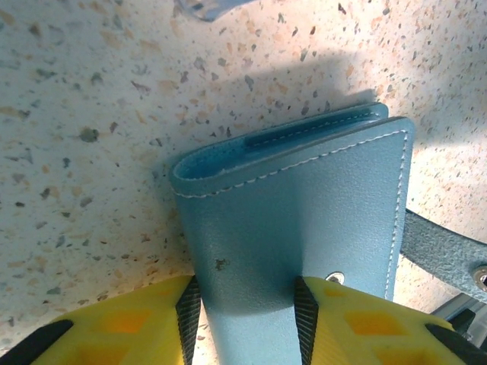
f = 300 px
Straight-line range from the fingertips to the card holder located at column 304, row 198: 3.6 centimetres.
